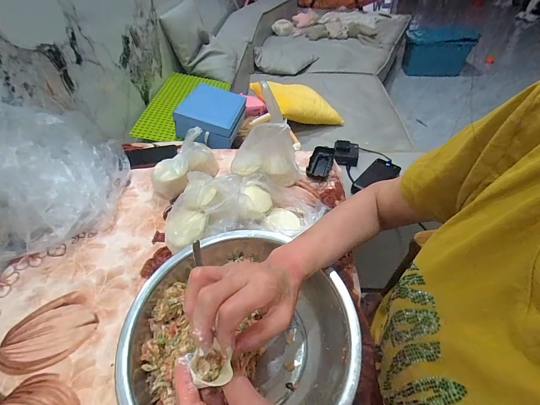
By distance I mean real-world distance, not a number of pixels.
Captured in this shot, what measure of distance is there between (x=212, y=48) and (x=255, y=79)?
25.93 inches

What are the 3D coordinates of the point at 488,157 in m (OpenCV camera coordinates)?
(0.192, -0.039, 0.235)

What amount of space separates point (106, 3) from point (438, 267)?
1.22 meters

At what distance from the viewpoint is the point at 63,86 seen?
61.7 cm

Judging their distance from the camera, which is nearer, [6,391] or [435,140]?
[6,391]

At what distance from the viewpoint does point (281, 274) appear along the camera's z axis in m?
0.29

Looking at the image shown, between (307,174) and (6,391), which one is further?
(307,174)

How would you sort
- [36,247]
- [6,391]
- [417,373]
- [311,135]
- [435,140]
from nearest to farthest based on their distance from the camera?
[417,373]
[6,391]
[36,247]
[311,135]
[435,140]

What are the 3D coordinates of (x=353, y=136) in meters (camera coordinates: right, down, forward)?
(0.393, -0.308, 1.258)

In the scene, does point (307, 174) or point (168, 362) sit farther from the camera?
point (307, 174)

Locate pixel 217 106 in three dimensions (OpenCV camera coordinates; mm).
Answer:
(-172, -318, 883)

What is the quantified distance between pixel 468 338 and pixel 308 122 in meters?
1.13

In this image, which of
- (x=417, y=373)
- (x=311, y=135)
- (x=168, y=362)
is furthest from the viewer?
(x=311, y=135)

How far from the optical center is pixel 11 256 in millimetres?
466

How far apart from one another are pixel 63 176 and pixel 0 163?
90 millimetres

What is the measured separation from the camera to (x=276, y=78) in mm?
1912

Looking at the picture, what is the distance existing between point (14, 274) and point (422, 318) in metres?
0.63

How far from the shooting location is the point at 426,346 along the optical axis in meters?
0.21

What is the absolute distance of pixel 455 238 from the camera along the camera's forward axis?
220mm

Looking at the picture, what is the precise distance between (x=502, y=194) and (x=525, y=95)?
0.08m

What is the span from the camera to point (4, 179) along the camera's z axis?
0.42 m

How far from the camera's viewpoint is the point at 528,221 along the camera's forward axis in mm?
175

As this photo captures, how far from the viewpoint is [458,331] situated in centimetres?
19.3
